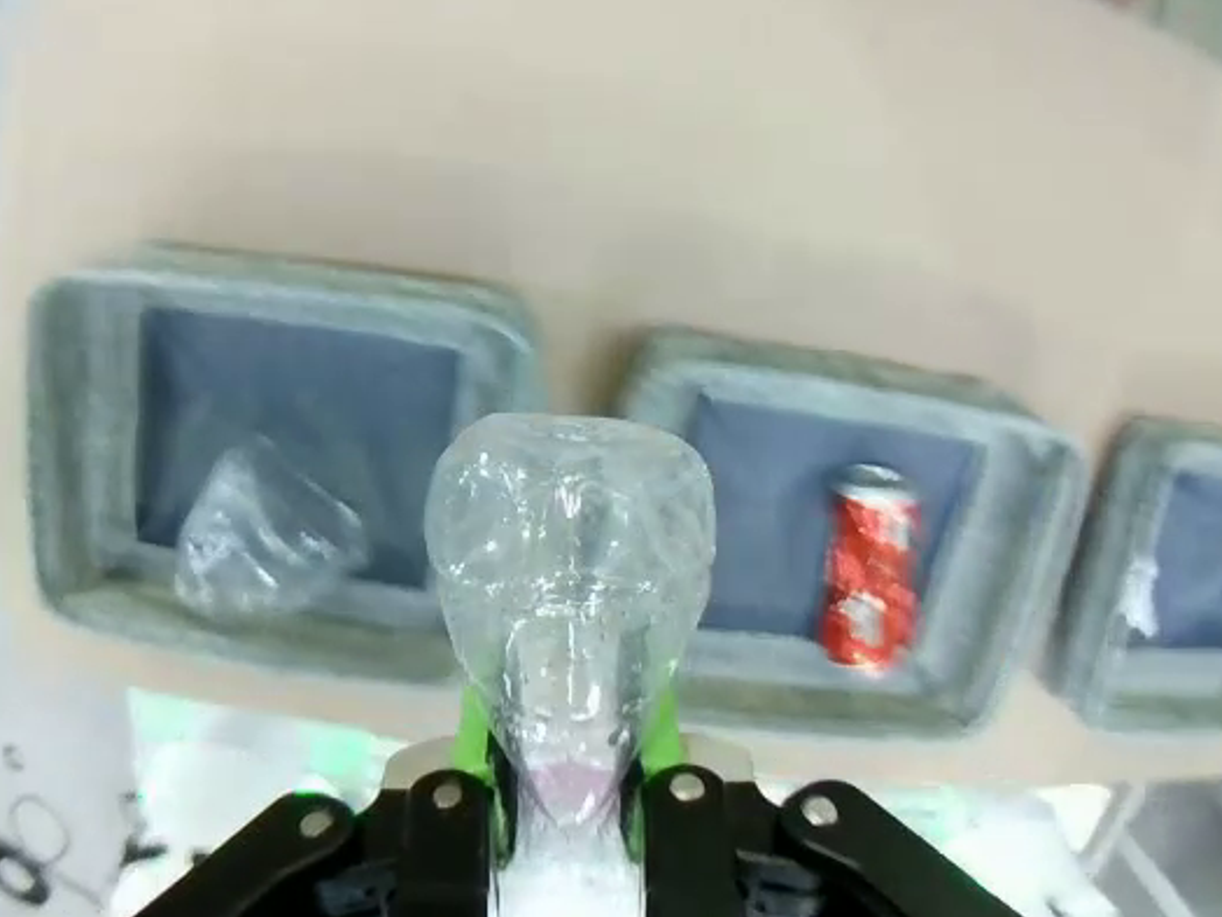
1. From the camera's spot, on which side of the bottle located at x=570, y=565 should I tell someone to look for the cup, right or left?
left
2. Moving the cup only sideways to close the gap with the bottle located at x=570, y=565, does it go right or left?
right
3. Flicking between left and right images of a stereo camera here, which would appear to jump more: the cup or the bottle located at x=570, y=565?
the bottle
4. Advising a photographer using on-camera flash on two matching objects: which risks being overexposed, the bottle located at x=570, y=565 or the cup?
the bottle
